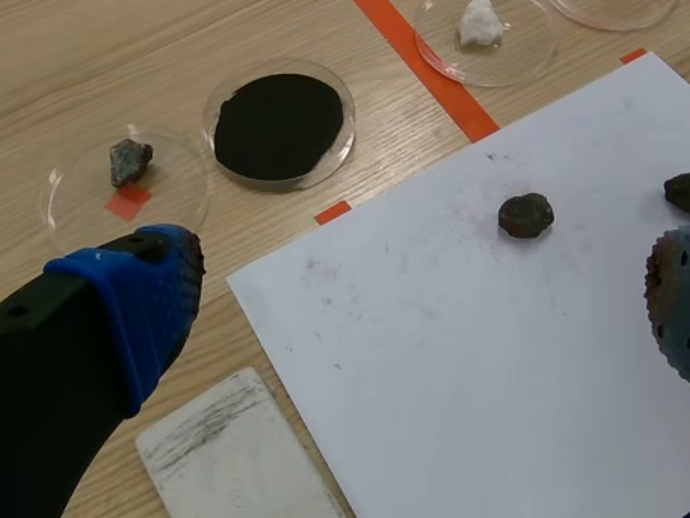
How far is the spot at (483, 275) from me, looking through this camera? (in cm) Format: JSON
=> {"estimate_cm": 31}
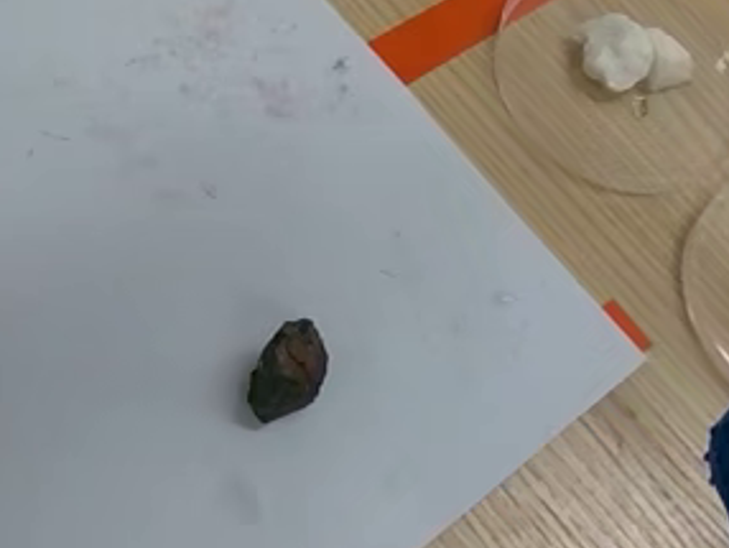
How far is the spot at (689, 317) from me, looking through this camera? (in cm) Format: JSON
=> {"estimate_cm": 31}
